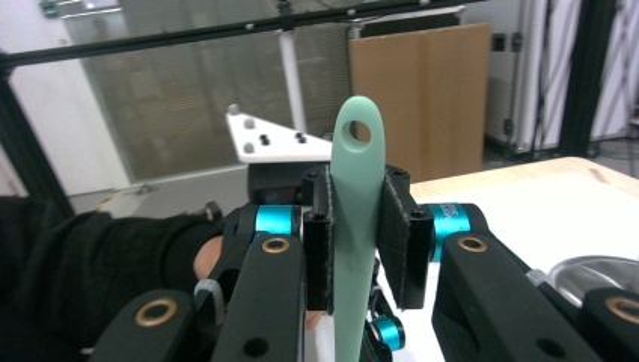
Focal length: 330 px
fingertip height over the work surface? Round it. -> 22 cm
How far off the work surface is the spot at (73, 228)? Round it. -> 13 cm
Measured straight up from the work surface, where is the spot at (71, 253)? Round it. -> 12 cm
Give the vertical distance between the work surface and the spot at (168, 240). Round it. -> 13 cm
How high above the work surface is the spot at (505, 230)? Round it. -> 0 cm
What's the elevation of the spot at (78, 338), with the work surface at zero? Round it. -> 4 cm
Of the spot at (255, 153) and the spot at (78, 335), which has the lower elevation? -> the spot at (78, 335)
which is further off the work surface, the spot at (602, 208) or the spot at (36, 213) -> the spot at (36, 213)
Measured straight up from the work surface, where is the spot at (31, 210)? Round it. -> 16 cm
